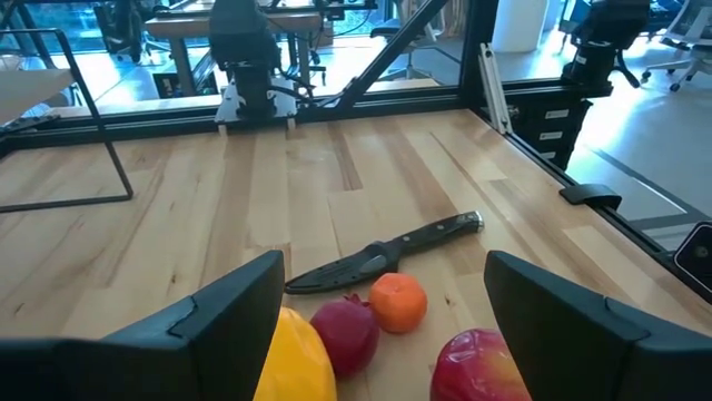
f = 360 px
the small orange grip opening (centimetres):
4
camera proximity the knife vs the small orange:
small orange
